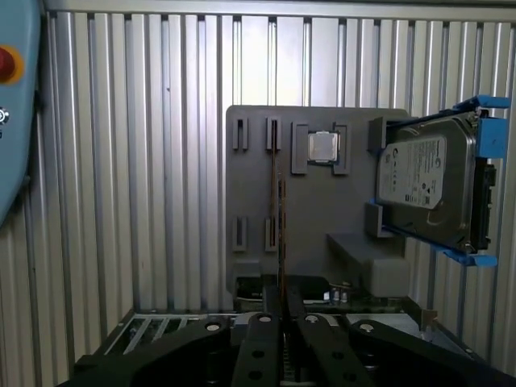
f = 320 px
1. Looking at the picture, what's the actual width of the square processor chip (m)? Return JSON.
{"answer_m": 0.031}
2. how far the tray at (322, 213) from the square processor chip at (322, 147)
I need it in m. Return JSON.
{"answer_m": 0.075}
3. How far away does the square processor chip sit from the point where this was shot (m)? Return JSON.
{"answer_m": 0.349}
